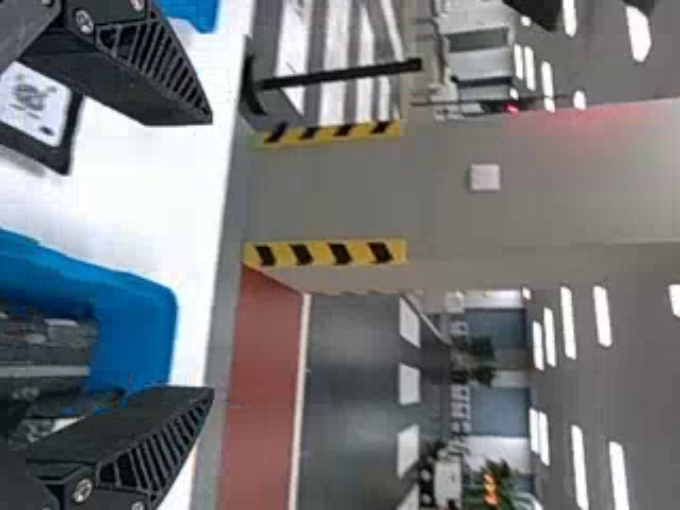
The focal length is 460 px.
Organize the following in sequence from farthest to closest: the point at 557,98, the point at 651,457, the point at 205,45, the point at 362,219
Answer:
the point at 557,98 → the point at 651,457 → the point at 362,219 → the point at 205,45

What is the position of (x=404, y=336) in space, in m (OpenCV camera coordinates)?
(0.983, 1.231, 6.887)

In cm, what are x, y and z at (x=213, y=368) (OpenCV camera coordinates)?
(-56.7, 51.7, 215.1)

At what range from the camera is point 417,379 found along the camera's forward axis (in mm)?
7888

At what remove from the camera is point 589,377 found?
20.777 feet

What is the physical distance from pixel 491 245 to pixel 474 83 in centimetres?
1071.4

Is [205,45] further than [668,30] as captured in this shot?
No

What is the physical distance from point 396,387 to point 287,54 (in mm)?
4587

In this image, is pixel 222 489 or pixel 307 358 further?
pixel 307 358

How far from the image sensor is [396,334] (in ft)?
20.801

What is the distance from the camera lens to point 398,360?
20.932ft

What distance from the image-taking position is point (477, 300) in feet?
44.467

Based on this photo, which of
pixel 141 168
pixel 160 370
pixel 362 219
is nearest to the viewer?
pixel 160 370

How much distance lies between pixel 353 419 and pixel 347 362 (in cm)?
59.3

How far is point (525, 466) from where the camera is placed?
12.452 meters

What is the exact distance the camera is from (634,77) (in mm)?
4241

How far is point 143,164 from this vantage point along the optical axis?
1.791ft

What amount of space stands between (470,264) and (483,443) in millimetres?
12167

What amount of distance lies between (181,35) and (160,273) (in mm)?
311

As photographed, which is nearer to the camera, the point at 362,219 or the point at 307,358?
the point at 362,219

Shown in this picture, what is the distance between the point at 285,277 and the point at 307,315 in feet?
2.721

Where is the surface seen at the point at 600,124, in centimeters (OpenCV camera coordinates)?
(116.1, -58.4, 195.2)

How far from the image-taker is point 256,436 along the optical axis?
8.445 ft
